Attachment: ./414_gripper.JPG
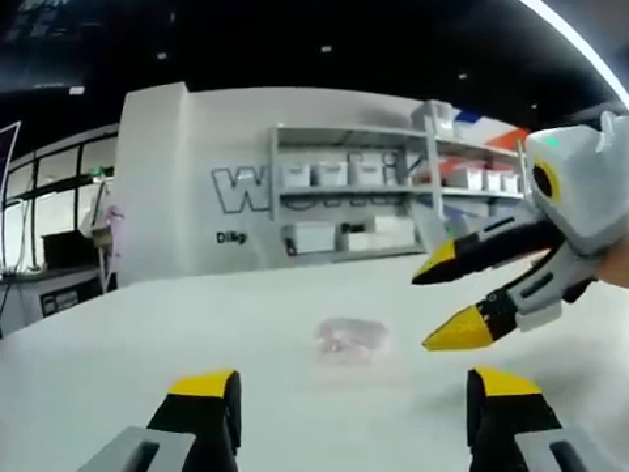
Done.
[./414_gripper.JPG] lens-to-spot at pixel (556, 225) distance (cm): 15.3
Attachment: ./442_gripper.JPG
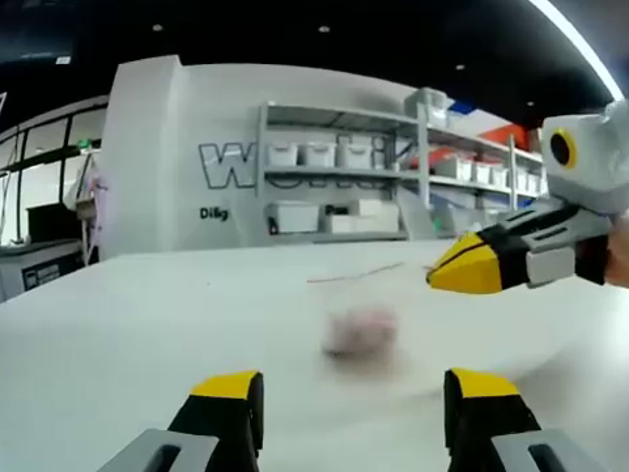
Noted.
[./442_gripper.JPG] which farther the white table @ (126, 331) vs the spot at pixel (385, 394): white table @ (126, 331)
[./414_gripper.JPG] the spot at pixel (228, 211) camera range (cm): 305.6
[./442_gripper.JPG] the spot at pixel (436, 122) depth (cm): 274.8
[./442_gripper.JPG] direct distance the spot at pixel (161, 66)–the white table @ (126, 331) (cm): 372.3
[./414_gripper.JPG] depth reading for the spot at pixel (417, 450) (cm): 11.9
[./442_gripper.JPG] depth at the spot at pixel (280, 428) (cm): 14.4
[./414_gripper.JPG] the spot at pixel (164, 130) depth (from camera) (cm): 286.5
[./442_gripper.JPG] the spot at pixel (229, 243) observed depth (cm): 293.4
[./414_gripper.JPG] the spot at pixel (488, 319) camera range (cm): 15.9
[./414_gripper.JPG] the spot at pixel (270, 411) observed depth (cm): 18.2
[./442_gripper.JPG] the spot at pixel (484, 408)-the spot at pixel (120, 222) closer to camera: spot at pixel (484, 408)
